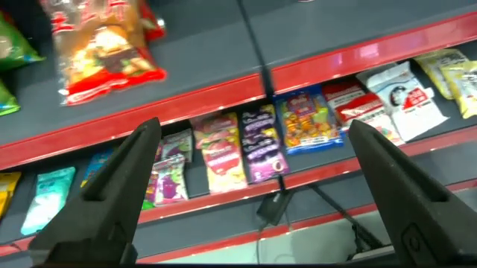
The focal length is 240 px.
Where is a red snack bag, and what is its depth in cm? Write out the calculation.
Position in the image: (106, 63)
Endpoints: (57, 52), (143, 34)
Span in the image = sqrt((143 - 57)^2 + (52 - 34)^2) = 88 px
Physical span ≈ 14.4 cm
Distance from the camera = focal length * physical span / span in the image = 240 * 14.4 / 88 = 39.3 cm
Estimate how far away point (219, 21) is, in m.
0.457
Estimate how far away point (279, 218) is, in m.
1.011
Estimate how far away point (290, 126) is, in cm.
74.3
